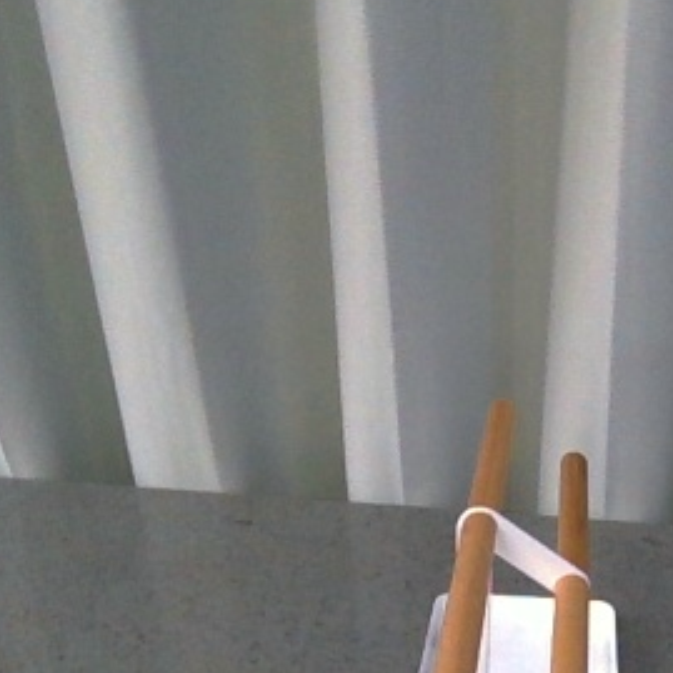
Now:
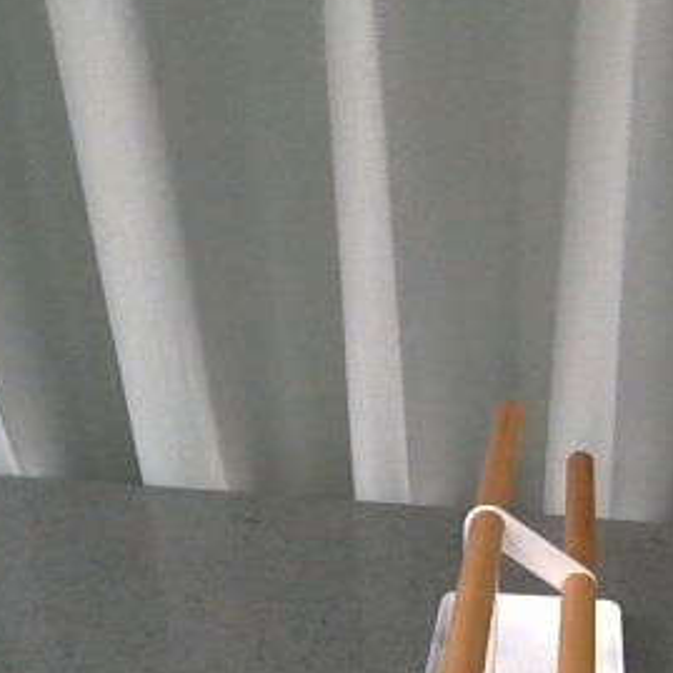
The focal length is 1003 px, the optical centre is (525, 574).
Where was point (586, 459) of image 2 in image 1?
[579, 459]
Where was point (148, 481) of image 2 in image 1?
[141, 483]
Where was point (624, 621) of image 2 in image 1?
[618, 623]
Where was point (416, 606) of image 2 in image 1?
[410, 608]
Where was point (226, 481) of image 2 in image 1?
[219, 483]
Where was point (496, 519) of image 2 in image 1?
[488, 520]
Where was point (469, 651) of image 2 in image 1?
[461, 653]
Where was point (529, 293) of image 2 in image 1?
[522, 294]
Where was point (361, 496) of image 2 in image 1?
[354, 497]
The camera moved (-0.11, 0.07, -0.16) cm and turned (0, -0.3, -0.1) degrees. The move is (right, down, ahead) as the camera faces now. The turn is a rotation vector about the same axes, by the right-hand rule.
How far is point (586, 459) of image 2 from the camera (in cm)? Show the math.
Same point in image 1: (579, 459)
Lens distortion: small
Without the rotation = (579, 459) rotated by (0, 0.3, 0.1) degrees = (584, 459)
Parallax in x = 584 - 586 = -2 px, too small to triangulate
Estimated depth ≈ 54.1 cm
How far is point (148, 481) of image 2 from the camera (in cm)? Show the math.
Same point in image 1: (141, 483)
Lens distortion: small
Without the rotation = (141, 483) rotated by (0, 0.3, 0.1) degrees = (147, 483)
Parallax in y = 483 - 481 = 2 px, too small to triangulate
Estimated depth ≈ 74.7 cm
